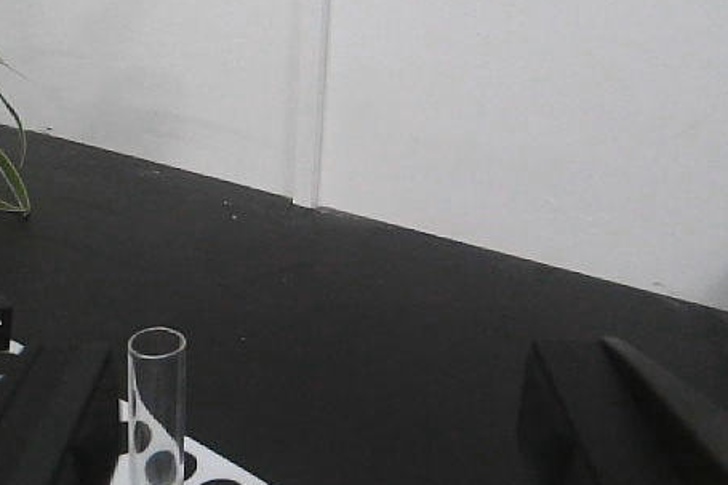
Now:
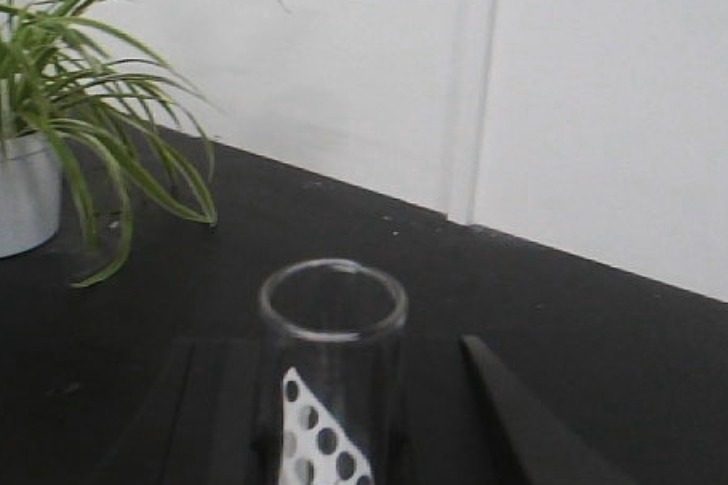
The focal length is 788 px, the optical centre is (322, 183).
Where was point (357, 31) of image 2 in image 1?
[190, 4]
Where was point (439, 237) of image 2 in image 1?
[282, 220]
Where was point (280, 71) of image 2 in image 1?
[112, 51]
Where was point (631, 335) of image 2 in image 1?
[473, 304]
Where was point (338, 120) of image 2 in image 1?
[175, 103]
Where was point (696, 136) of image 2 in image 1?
[532, 99]
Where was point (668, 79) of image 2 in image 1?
[501, 41]
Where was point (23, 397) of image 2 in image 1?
out of view
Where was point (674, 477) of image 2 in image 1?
[510, 441]
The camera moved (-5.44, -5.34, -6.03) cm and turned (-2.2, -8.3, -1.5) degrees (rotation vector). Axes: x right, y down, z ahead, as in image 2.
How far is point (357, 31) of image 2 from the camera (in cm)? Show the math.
In image 1: (190, 4)
Lens distortion: small
Corrected for the turn = (190, 4) rotated by (2.2, 8.3, 1.5) degrees = (310, -27)
Disparity in y = -27 - 31 = -58 px
Pixels from centre = -27 - 183 = -210 px
Depth = (focal length * move down - pixels from centre * move ahead) / disparity = (788 * (-5.34) - (-210) * (-6.03)) / (-58) = (-4207.92 - 1266.3) / (-58) = -5474.22 / (-58) = 94.4 cm
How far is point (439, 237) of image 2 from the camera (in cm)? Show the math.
In image 1: (282, 220)
Lens distortion: small
Corrected for the turn = (282, 220) rotated by (2.2, 8.3, 1.5) degrees = (396, 190)
Disparity in y = 190 - 237 = -47 px
Pixels from centre = 190 - 183 = 7 px
Depth = (focal length * move down - pixels from centre * move ahead) / disparity = (788 * (-5.34) - 7 * (-6.03)) / (-47) = (-4207.92 - (-42.21)) / (-47) = -4165.71 / (-47) = 88.6 cm
